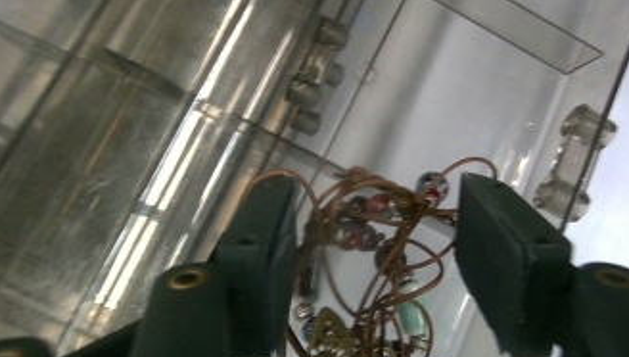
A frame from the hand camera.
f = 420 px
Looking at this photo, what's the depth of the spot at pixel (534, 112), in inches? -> Depth: 8.3in.
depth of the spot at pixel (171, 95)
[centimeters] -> Somewhere near 19.7cm.
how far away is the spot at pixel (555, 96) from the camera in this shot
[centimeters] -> Estimated at 21.1cm.
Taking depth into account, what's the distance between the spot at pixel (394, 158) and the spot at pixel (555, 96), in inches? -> I get 3.7in.
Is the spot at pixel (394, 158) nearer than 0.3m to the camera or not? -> Yep.
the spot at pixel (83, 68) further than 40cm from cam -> Nope.
